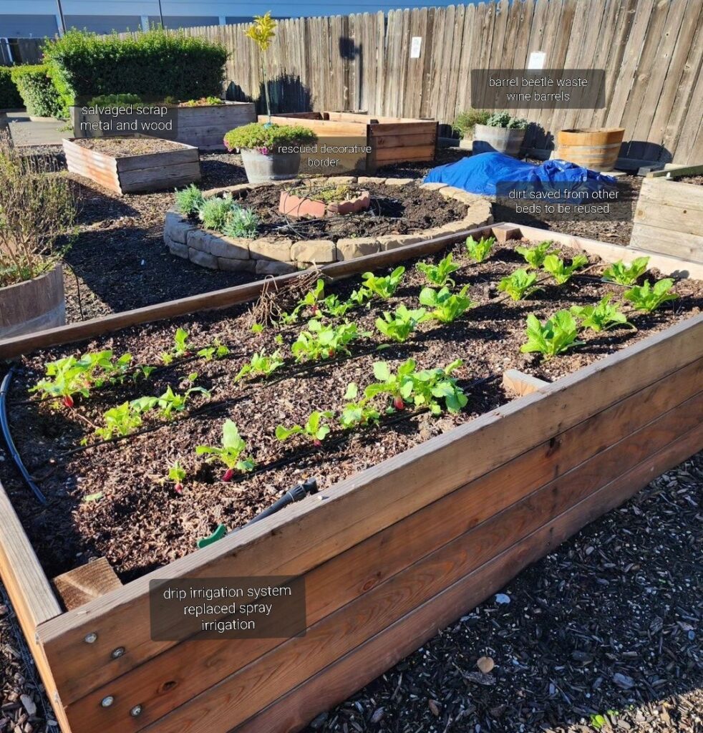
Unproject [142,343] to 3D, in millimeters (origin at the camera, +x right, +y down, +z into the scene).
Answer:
(-999, -108, 2766)

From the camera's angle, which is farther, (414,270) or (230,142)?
(230,142)

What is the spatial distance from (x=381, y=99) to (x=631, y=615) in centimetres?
1224

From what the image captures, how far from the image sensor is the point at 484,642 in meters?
2.06

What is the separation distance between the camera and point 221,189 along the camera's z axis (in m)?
6.46

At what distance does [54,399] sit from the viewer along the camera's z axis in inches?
91.5

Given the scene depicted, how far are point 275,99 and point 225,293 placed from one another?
13.3 metres

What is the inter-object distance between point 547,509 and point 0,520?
6.06ft

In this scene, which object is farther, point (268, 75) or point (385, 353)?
point (268, 75)

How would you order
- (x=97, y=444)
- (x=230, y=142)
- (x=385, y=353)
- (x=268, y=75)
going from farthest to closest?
(x=268, y=75), (x=230, y=142), (x=385, y=353), (x=97, y=444)

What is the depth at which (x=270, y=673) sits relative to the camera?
62.0 inches

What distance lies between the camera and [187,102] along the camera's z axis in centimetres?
1326

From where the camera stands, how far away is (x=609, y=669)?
6.52ft

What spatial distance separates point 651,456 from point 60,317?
3541 millimetres

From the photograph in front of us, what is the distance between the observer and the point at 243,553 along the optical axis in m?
1.37

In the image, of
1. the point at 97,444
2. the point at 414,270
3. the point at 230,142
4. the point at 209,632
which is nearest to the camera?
the point at 209,632

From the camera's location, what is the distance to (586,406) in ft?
7.14

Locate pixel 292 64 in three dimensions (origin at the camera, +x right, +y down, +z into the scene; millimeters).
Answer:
(-1417, -7239, 13906)

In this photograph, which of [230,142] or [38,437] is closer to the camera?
[38,437]

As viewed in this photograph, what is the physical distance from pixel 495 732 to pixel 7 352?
2416mm

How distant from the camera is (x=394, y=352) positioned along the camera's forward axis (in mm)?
2738

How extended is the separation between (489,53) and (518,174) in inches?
160

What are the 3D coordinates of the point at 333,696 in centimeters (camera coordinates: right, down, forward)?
(-5, 103, 181)
